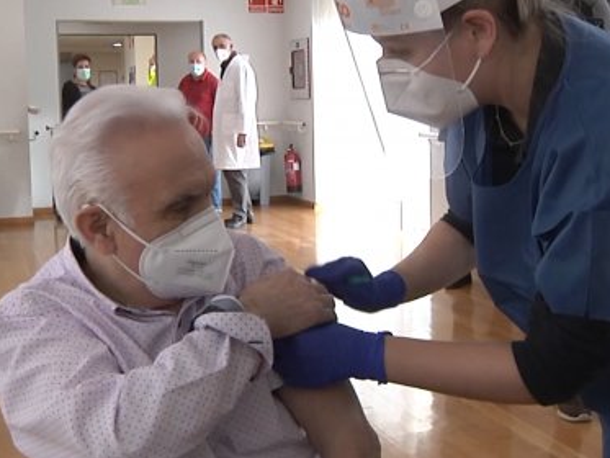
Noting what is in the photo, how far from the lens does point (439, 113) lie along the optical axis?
114 centimetres

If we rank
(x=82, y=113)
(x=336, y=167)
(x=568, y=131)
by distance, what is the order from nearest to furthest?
(x=568, y=131) < (x=82, y=113) < (x=336, y=167)

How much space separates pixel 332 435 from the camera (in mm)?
1305

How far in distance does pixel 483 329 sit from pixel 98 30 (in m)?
7.15

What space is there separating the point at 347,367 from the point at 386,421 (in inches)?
85.2

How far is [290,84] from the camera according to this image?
9854 millimetres

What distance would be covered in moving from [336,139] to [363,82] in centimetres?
793

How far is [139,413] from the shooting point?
1080 mm

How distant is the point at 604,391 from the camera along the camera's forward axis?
111 cm

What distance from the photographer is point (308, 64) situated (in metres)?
9.31

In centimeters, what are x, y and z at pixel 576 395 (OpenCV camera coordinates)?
(30, 18, 104)

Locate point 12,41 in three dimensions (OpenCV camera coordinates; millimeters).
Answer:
(-2637, -1690, 8760)

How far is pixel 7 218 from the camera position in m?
9.00

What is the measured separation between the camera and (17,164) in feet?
29.4

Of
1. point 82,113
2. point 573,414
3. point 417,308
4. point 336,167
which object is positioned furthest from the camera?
point 336,167

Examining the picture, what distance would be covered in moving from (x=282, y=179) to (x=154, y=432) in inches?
354

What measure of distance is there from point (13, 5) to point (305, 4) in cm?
269

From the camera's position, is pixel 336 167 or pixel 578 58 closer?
pixel 578 58

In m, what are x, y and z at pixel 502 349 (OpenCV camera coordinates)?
(0.21, 0.13, 1.01)

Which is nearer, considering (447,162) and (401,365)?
(401,365)

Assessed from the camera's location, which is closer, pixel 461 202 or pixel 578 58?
pixel 578 58

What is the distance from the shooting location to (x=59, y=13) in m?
9.29

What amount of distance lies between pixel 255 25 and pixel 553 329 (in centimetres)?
918
